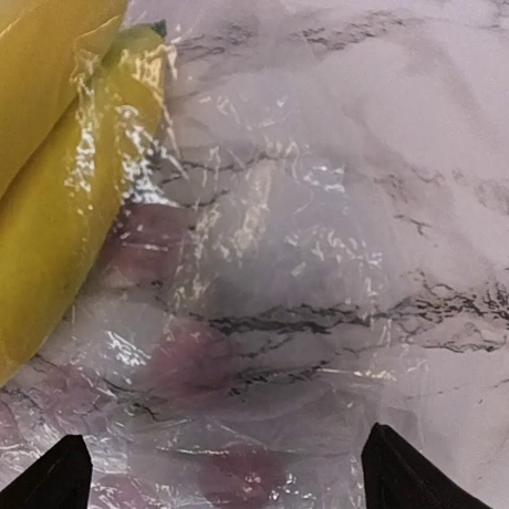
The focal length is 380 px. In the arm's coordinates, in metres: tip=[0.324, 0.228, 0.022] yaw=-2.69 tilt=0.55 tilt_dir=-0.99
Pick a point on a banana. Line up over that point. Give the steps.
Banana: at (24, 270)
Spot straight below the gripper: (230, 437)
Error right in the picture ≈ -0.043 m
Error up in the picture ≈ 0.049 m
Picture right, in the arm's axes = (cos(yaw), sin(yaw)) = (cos(-2.69), sin(-2.69)) = (-0.900, -0.436)
Picture up, in the arm's axes = (-sin(yaw), cos(yaw)) = (0.436, -0.900)
Move = error right × picture right + error up × picture up = -0.043 × (-0.900, -0.436) + 0.049 × (0.436, -0.900) = (0.060, -0.025) m
Target = tip + move = (0.324, 0.228) + (0.060, -0.025) = (0.384, 0.203) m
Length of the move = √(0.060² + (-0.025)²) = 0.065 m
Lined up before the move (within 0.02 m)? 0.065 ≥ 0.02, so no
